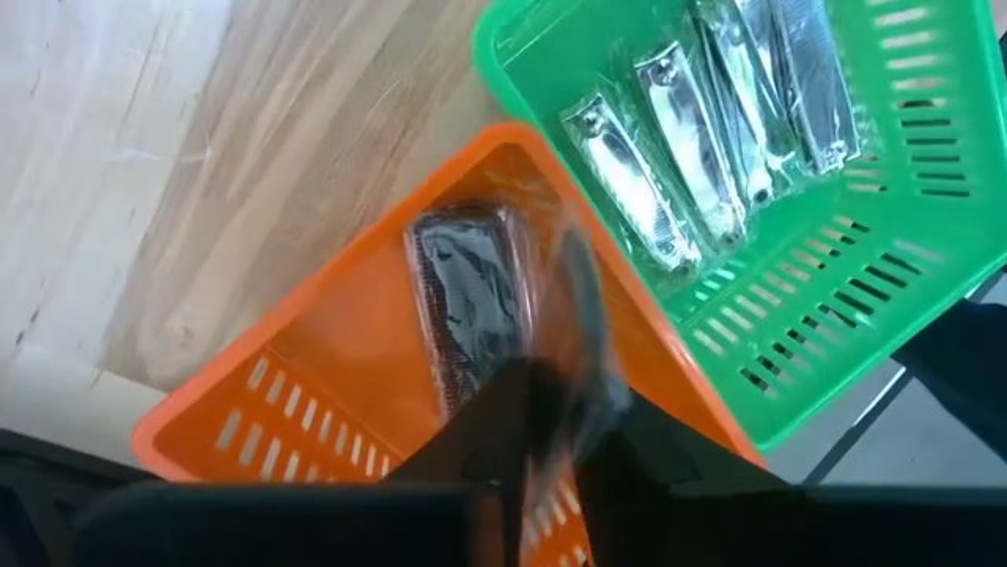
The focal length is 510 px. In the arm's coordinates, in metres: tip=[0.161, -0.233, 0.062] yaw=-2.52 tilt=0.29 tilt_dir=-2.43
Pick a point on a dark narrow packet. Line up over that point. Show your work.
Dark narrow packet: pixel (469, 303)
Spot straight below the gripper: (496, 304)
Error right in the picture ≈ -0.008 m
Error up in the picture ≈ 0.001 m
Picture right, in the arm's axes = (cos(yaw), sin(yaw)) = (cos(-2.52), sin(-2.52)) = (-0.813, -0.582)
Picture up, in the arm's axes = (-sin(yaw), cos(yaw)) = (0.582, -0.813)
Move = error right * picture right + error up * picture up = -0.008 * (-0.813, -0.582) + 0.001 * (0.582, -0.813) = (0.007, 0.004) m
Target = tip + move = (0.161, -0.233) + (0.007, 0.004) = (0.168, -0.229) m
Distance to move = sqrt(0.007^2 + 0.004^2) = 0.008 m
Lined up already (within 0.02 m)? 0.008 < 0.02, so yes
